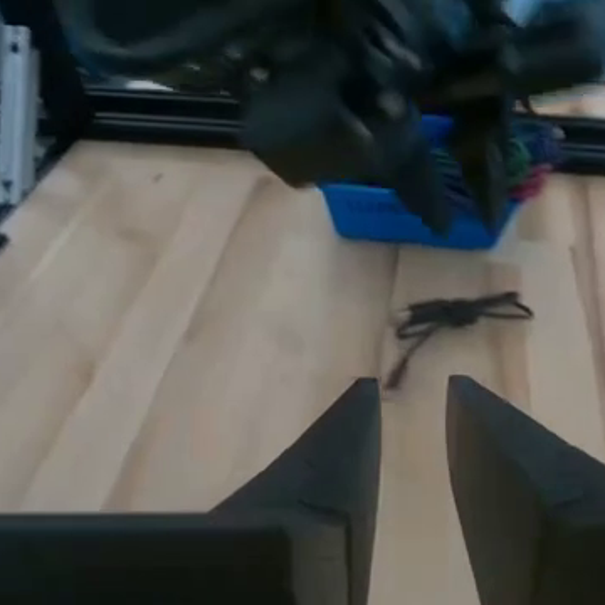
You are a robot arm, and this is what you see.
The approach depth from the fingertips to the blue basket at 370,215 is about 31.4 cm.
